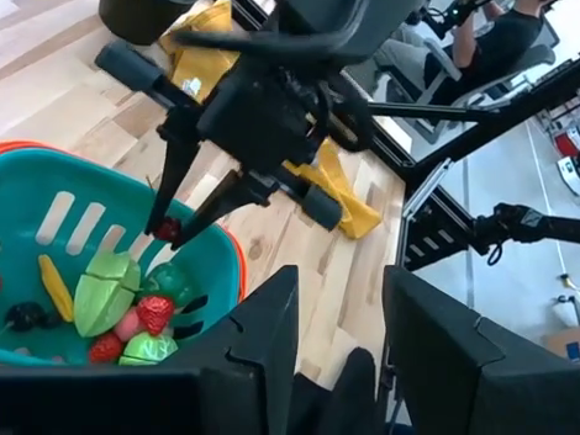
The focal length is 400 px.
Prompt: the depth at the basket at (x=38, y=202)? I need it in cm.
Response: It's 34.8 cm away.

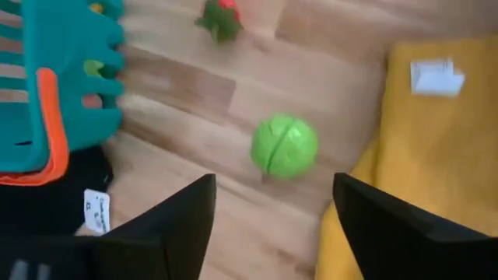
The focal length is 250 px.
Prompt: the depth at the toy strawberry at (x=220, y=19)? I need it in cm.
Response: It's 19.6 cm away.

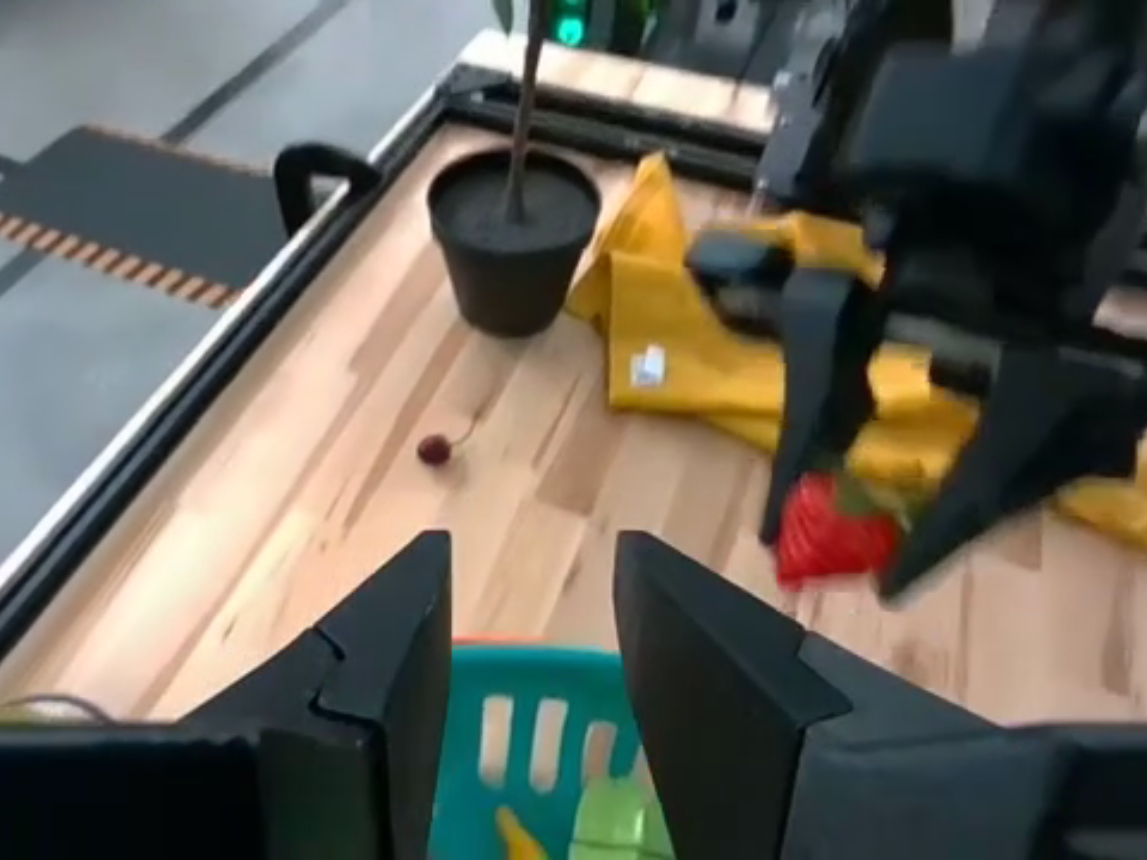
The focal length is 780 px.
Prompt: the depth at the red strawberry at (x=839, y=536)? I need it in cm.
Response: It's 21.5 cm away.

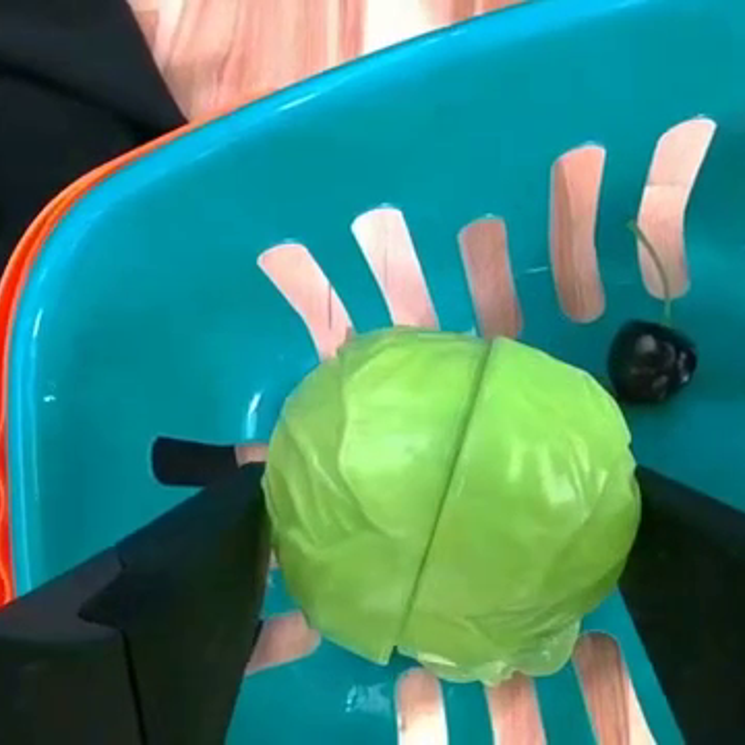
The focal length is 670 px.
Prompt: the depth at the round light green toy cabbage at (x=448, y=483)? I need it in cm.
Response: It's 8.1 cm away.

